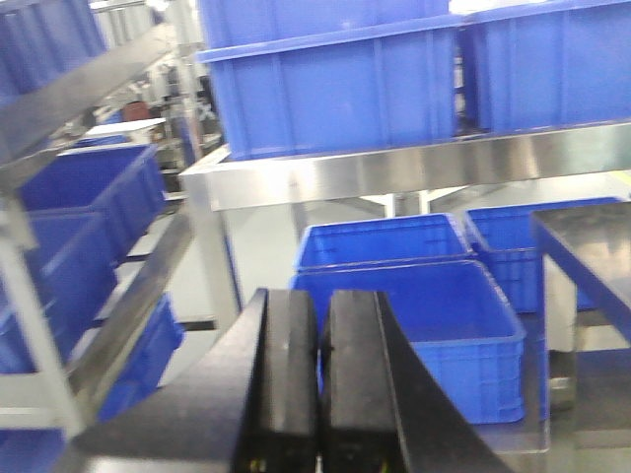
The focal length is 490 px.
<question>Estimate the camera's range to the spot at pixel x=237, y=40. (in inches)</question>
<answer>Around 25.4 in.</answer>
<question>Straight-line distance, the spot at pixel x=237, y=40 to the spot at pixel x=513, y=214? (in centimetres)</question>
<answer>Approximately 101.7 cm.</answer>
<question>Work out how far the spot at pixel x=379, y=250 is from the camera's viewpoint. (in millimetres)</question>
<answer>It's 1419 mm away.</answer>
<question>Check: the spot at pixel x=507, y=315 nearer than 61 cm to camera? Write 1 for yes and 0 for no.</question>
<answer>0</answer>
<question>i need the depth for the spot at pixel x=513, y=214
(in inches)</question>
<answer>Close to 54.0 in.</answer>
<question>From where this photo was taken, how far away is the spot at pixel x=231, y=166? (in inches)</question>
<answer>Approximately 26.4 in.</answer>
